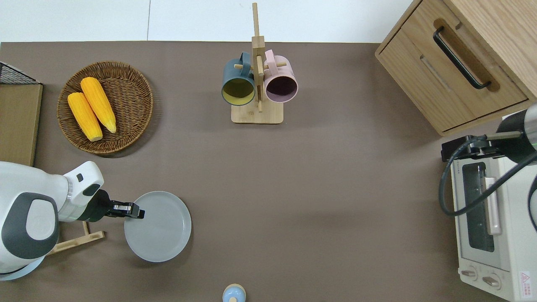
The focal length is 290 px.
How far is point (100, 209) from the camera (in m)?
0.632
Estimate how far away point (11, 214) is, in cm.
45.6
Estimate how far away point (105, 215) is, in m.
0.688
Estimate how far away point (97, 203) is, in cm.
62.4
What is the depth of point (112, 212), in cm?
67.5
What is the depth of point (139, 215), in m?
0.742
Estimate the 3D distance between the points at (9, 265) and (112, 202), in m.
0.217
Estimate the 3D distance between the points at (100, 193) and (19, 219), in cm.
18.6
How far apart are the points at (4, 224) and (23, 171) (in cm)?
9.9
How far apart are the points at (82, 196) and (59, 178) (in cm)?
5.4
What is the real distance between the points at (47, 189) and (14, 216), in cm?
8.0
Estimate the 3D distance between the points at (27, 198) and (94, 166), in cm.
13.8
